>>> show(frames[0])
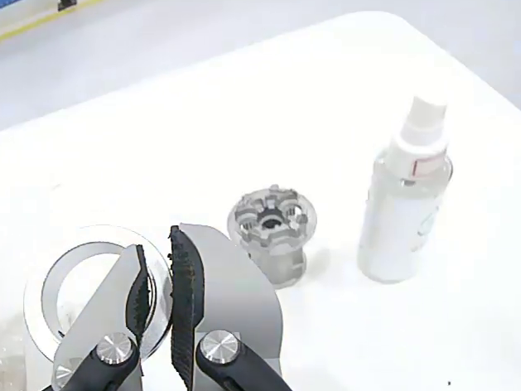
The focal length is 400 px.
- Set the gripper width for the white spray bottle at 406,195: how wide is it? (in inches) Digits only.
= 1.5
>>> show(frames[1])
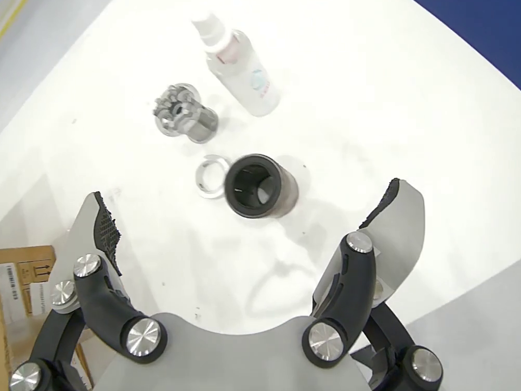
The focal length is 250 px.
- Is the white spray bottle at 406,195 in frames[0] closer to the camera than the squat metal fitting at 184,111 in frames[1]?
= Yep
